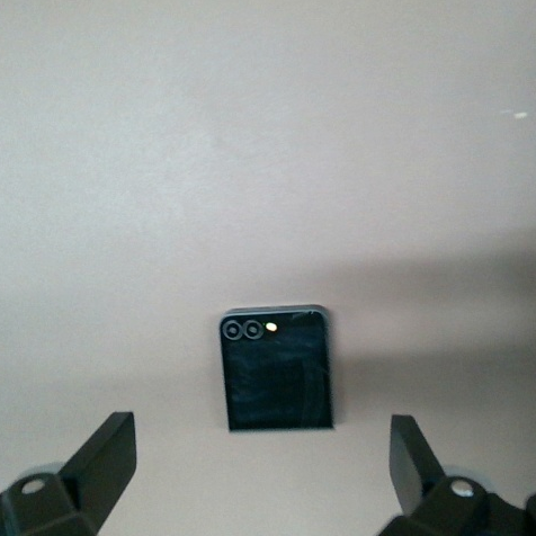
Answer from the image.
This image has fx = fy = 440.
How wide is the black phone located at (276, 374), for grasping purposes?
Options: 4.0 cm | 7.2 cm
7.2 cm
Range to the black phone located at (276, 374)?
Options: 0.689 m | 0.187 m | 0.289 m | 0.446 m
0.289 m
